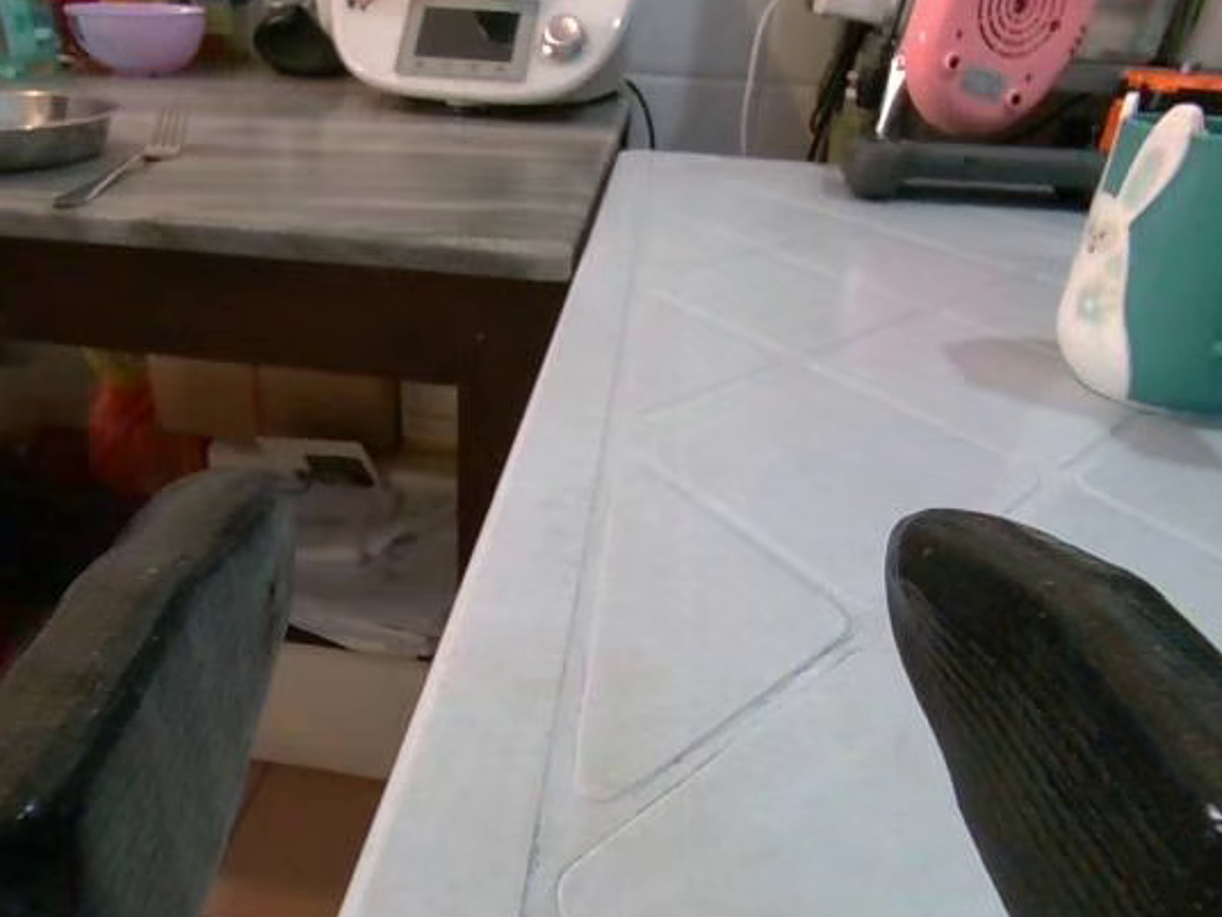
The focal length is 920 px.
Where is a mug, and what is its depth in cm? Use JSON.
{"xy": [1166, 268], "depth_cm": 29.9}
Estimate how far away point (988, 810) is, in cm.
8.2
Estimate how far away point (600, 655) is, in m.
0.20
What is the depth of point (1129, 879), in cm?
6.3
